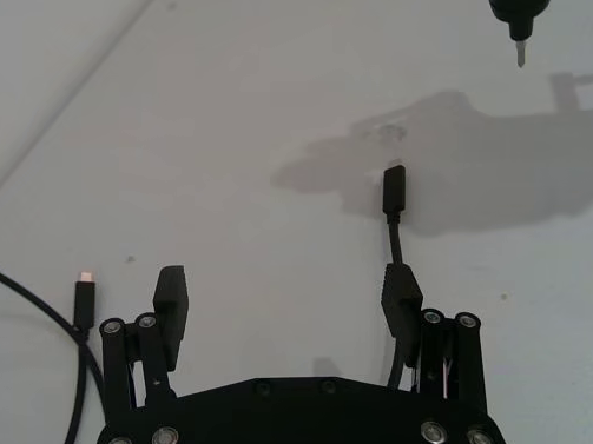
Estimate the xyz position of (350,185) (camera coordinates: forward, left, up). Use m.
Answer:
(0.297, -0.034, 0.023)

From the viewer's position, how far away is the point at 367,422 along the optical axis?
105 mm

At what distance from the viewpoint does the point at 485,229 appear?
25.6cm

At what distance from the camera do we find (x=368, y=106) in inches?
12.74

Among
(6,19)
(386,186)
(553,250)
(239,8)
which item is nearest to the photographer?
(553,250)

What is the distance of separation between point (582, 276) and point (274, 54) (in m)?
0.279

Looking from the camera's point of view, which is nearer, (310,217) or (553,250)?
(553,250)

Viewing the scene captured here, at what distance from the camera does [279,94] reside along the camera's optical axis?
0.359 metres

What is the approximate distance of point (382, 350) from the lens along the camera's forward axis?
0.242 m

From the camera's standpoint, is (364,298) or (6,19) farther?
(6,19)

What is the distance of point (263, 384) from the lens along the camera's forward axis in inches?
4.46

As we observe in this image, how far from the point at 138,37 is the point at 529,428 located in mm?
483

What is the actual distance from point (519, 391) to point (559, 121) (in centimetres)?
15.5

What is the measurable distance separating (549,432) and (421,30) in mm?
273

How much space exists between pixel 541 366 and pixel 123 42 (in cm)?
48.1

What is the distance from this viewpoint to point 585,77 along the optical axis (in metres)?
0.282

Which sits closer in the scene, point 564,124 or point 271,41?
point 564,124

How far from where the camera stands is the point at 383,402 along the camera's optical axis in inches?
4.33

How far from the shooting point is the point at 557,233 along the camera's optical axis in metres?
0.243

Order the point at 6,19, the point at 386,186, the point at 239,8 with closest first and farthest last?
the point at 386,186, the point at 6,19, the point at 239,8

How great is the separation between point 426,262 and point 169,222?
0.180m

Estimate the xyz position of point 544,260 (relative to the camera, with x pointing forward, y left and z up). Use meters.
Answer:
(0.238, -0.124, -0.020)

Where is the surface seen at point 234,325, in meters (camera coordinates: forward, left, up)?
(0.275, 0.037, -0.062)
